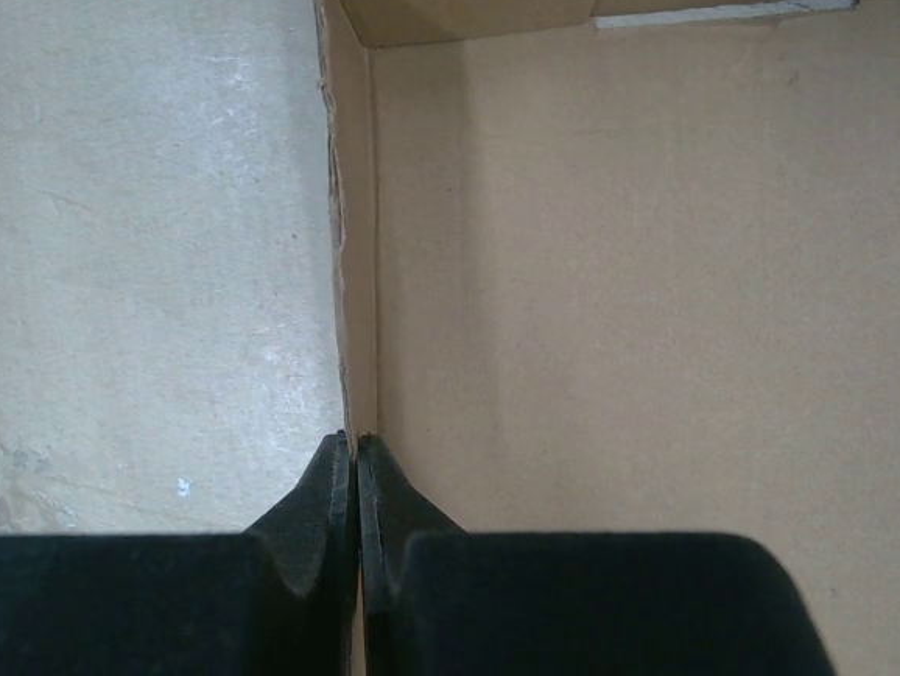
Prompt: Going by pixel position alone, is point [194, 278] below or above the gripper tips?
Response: above

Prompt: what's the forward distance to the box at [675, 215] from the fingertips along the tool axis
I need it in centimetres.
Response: 5.0

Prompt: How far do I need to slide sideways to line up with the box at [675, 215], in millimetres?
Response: right: 80

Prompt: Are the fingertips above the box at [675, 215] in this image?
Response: no

